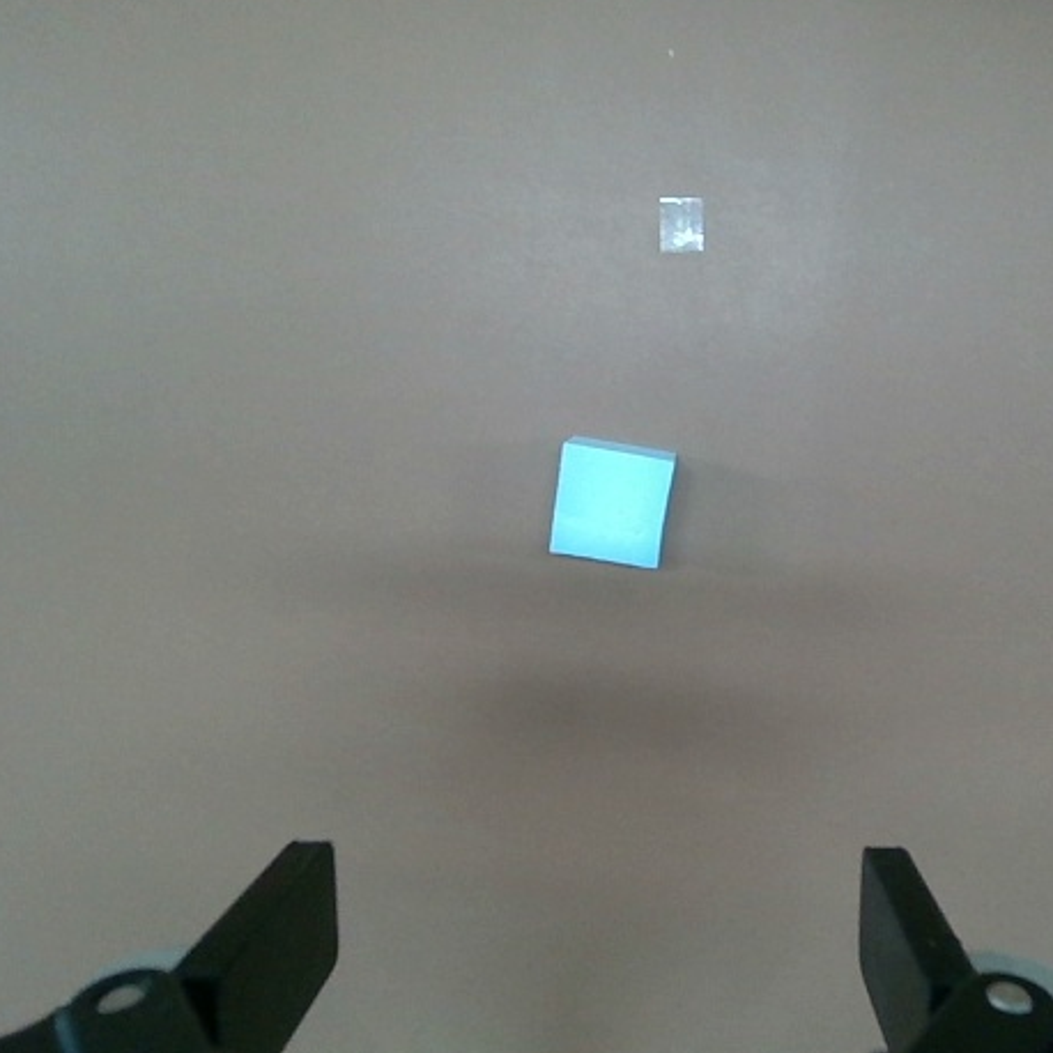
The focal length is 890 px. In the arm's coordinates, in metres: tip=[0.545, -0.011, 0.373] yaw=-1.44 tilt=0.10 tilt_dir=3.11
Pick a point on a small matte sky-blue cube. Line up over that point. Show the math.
Small matte sky-blue cube: pixel (612, 500)
Spot straight below the gripper: (647, 533)
Offset right in the picture ≈ -0.019 m
Offset up in the picture ≈ 0.019 m
Picture right, in the arm's axes = (cos(yaw), sin(yaw)) = (cos(-1.44), sin(-1.44)) = (0.130, -0.991)
Picture up, in the arm's axes = (-sin(yaw), cos(yaw)) = (0.991, 0.130)
Move = offset right × picture right + offset up × picture up = -0.019 × (0.130, -0.991) + 0.019 × (0.991, 0.130) = (0.016, 0.021) m
Target = tip + move = (0.545, -0.011) + (0.016, 0.021) = (0.561, 0.010) m
Distance to move = √(0.016² + 0.021²) = 0.026 m
Lined up before moving (within 0.02 m)? 0.026 ≥ 0.02, so no
